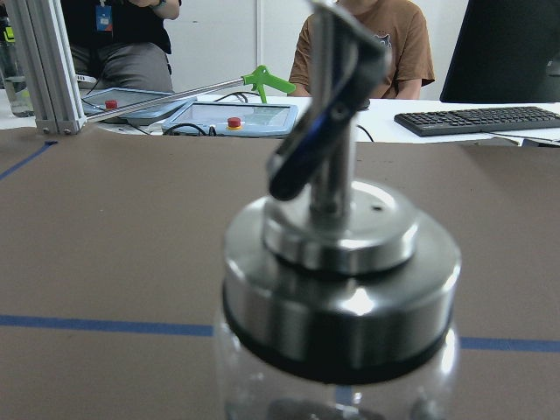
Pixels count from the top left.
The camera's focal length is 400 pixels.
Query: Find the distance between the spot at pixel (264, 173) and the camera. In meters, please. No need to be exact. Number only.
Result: 0.52
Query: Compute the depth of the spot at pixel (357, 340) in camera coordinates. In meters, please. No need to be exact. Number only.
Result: 0.13
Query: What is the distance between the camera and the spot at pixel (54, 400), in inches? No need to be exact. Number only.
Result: 9
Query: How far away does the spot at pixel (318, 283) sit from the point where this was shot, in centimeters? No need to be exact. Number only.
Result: 13
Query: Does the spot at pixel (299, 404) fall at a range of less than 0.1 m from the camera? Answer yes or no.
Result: no
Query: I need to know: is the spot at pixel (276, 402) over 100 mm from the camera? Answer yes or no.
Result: yes
